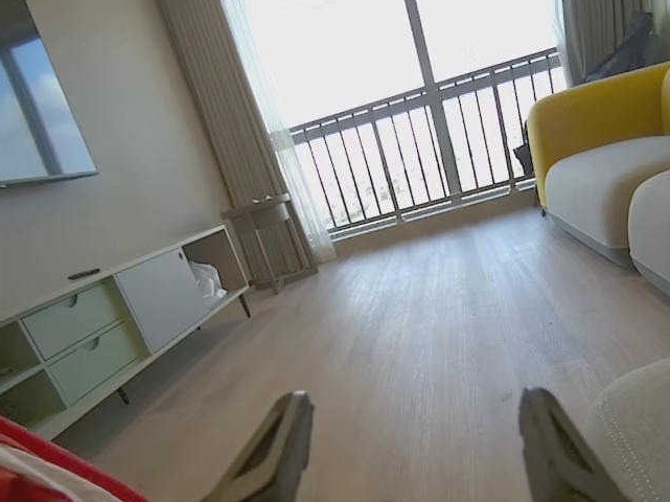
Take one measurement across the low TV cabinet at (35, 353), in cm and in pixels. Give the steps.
Real span ≈ 34.5 cm
Opposite edges: (17, 311), (68, 427)
Span in the image = sqrt((68 - 17)^2 + (427 - 311)^2) = 127 px
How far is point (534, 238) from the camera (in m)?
2.468
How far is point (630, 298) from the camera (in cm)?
150.2
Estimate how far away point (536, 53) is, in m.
3.153
